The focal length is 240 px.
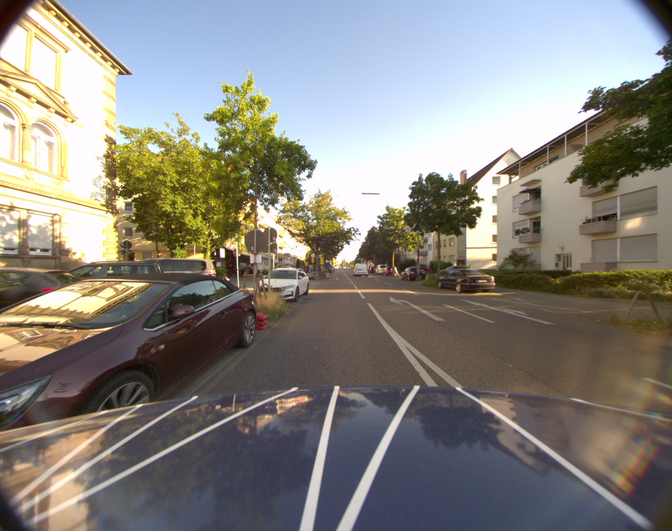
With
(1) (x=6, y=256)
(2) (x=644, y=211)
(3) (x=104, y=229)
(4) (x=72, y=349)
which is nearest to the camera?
(4) (x=72, y=349)

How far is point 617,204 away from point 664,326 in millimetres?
15523

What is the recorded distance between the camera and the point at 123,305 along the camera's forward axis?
2.84 metres

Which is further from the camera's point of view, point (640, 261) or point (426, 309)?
point (640, 261)

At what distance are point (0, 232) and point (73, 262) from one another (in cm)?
256

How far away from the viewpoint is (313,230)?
29097mm

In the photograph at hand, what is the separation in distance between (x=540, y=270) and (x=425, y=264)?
100.0 feet

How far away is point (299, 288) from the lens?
35.2 ft

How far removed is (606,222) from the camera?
1660cm

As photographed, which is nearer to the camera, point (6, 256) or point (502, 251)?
point (6, 256)

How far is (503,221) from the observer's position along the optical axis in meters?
26.9

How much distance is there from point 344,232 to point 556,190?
21.3 m

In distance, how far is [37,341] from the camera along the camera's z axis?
2.10 m

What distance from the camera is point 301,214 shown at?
1296 inches

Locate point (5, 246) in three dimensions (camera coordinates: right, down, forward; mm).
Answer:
(-13021, -856, 9272)

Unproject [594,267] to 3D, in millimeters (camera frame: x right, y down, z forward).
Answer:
(18094, -55, 16608)

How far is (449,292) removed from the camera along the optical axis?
1504 centimetres

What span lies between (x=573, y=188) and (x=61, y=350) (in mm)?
10930

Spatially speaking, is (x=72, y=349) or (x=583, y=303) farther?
(x=583, y=303)

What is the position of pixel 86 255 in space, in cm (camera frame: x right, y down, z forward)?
(-1275, -63, 1202)

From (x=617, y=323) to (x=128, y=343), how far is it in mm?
10267

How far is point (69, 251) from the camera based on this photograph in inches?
442

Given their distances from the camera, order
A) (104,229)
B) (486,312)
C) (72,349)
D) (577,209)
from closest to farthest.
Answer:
(72,349)
(486,312)
(104,229)
(577,209)
